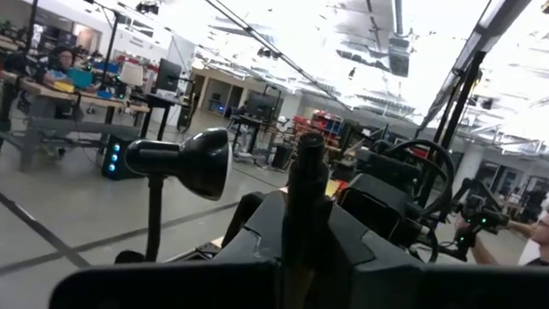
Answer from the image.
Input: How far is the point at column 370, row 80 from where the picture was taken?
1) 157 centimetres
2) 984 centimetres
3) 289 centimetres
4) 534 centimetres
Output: 4)
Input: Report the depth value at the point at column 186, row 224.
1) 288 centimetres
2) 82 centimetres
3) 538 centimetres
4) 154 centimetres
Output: 1)
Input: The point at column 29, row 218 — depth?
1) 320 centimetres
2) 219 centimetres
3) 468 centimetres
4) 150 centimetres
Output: 2)
